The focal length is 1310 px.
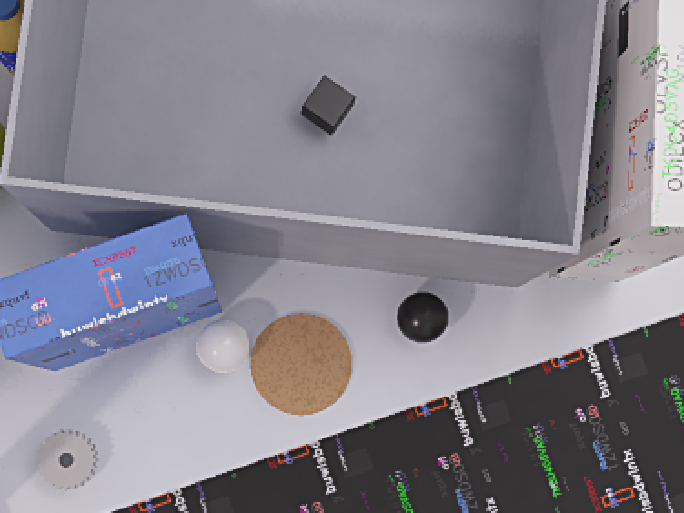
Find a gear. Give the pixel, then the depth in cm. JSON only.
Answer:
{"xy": [79, 464], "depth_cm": 106.3}

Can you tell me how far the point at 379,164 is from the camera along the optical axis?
1.126 meters

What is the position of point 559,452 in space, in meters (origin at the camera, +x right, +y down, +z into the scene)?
(0.294, 0.265, 1.780)

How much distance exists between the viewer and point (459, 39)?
1144 mm

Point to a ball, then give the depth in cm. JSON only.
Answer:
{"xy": [222, 346], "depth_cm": 105.7}

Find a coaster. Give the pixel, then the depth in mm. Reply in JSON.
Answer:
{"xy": [301, 364], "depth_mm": 1099}

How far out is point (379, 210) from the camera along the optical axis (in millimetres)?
1121

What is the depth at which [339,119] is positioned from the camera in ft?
3.597

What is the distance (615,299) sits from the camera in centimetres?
112.6

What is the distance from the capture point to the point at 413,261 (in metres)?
1.032

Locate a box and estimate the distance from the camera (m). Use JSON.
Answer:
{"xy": [668, 110], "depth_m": 0.842}

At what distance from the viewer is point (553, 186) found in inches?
39.23

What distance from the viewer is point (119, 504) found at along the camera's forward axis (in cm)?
107.9

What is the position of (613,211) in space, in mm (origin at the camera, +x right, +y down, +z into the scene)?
(189, -31, 925)

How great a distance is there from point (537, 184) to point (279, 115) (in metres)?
0.228
